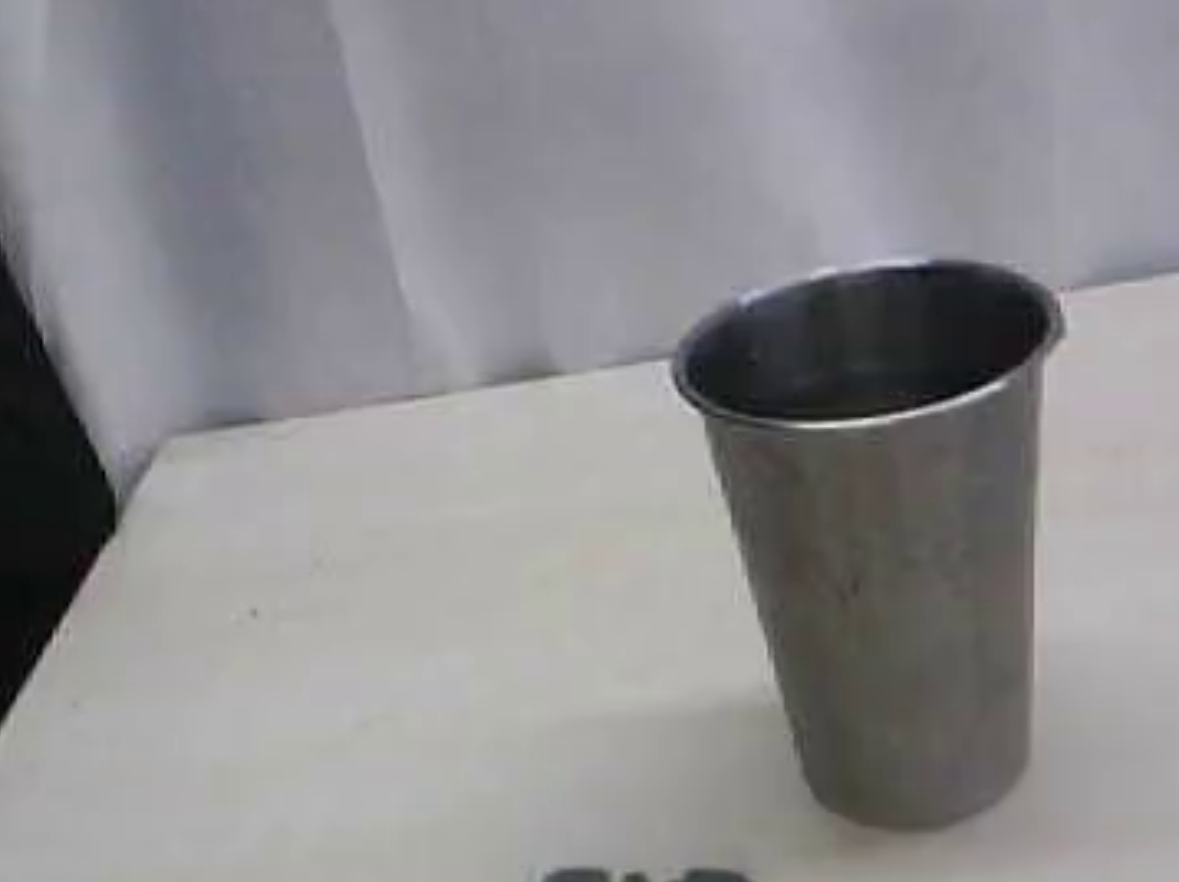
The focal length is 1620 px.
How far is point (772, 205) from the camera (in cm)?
64.6
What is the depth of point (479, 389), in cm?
69.1
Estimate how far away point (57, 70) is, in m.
0.610
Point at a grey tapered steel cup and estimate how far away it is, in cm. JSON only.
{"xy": [894, 626], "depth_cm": 37.0}
